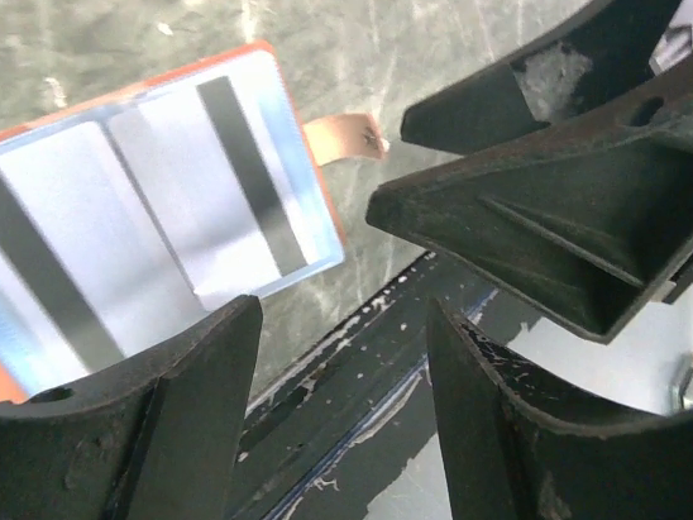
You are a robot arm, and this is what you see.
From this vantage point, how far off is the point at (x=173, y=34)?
Roughly 7.8 inches
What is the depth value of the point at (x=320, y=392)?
Roughly 10.7 inches
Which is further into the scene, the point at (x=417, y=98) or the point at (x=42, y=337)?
The point at (x=417, y=98)
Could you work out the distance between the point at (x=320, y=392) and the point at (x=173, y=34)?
Roughly 7.3 inches
